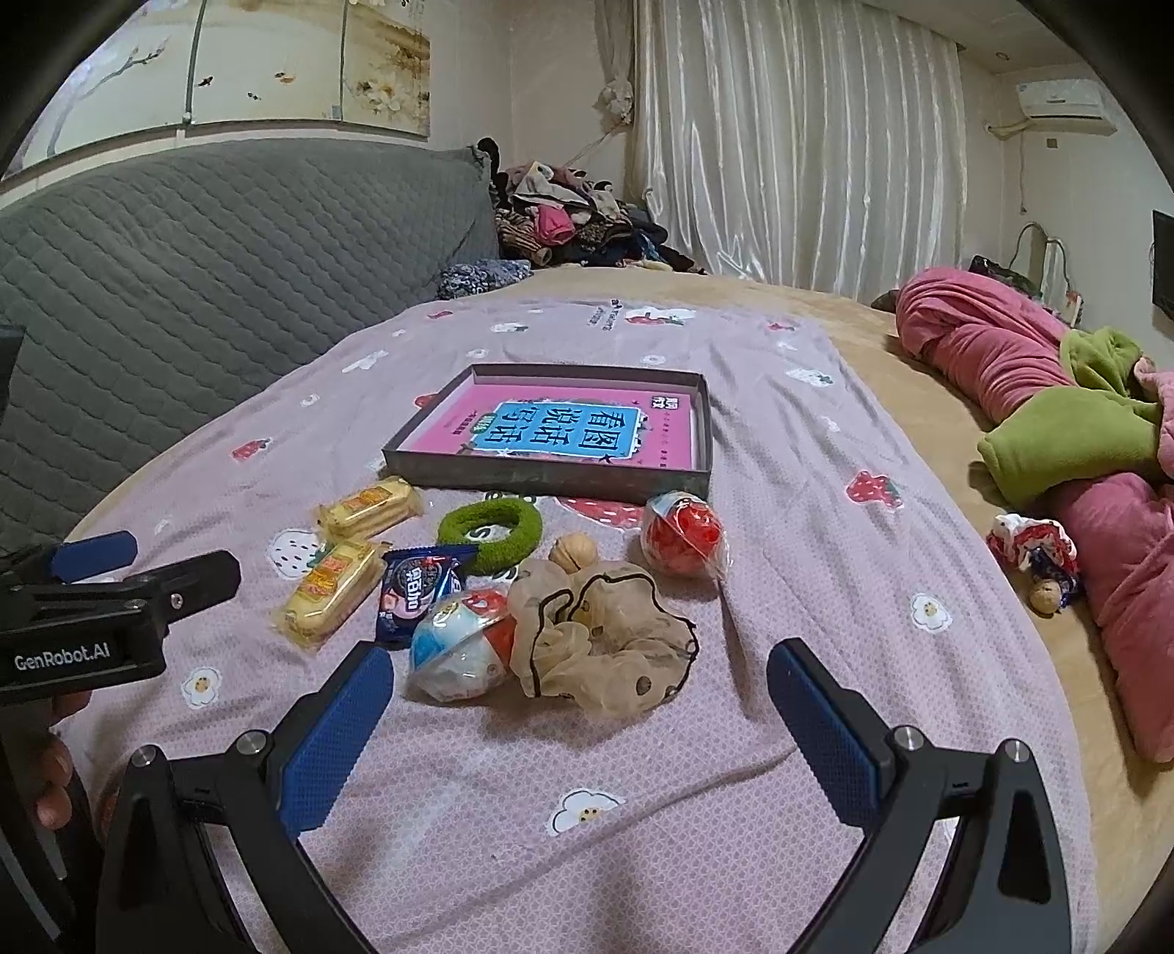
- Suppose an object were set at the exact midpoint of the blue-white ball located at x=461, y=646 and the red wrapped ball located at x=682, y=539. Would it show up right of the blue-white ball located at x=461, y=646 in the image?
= yes
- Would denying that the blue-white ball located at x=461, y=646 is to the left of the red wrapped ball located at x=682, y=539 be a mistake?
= yes
